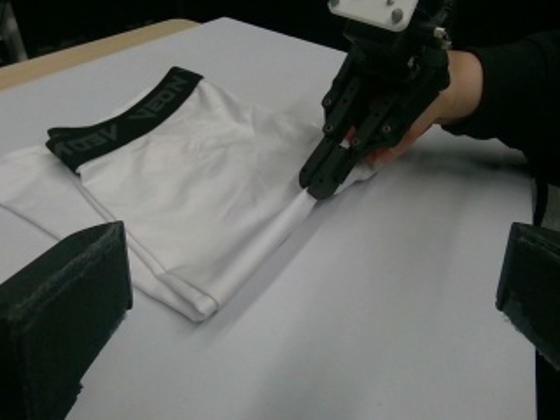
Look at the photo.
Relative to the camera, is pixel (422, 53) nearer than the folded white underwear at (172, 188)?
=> Yes.
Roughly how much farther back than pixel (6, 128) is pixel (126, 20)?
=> 193.3cm.
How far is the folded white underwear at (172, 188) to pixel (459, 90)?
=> 24.0cm.
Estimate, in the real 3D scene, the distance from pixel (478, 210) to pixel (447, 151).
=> 9.3cm.
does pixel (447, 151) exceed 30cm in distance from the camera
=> Yes.
